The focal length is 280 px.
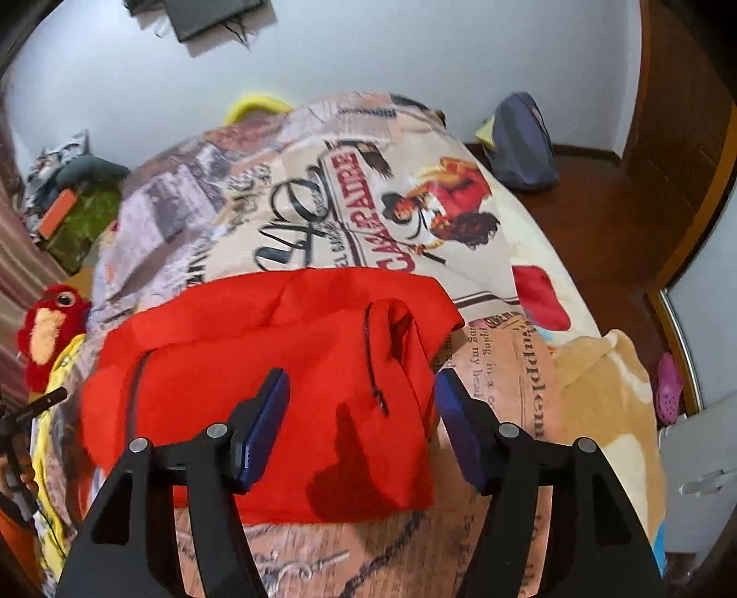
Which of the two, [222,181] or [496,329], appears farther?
[222,181]

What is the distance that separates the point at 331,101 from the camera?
48.4cm

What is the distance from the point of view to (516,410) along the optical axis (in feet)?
0.60

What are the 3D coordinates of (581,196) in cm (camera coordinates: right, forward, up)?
(105.6, 96.5, 50.8)

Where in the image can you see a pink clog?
[668,387]

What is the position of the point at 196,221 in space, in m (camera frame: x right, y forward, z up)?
(-0.292, 0.434, 0.148)

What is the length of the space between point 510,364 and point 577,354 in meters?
0.07

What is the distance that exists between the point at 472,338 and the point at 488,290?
8.6 centimetres

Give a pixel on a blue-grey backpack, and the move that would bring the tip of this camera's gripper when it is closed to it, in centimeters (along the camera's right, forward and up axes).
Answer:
(521, 143), offset (69.2, 79.0, 72.1)

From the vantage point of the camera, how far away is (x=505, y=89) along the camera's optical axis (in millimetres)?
910

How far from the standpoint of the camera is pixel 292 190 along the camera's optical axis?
0.37 metres

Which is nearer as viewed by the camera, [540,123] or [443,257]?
[443,257]

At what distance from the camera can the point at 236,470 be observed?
0.199ft

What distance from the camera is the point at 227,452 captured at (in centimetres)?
6.7

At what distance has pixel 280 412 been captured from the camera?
0.10 meters

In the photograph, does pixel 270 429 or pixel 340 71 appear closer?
pixel 270 429

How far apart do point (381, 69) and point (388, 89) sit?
0.11 m

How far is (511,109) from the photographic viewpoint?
88.9 cm

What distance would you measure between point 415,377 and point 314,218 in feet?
0.88
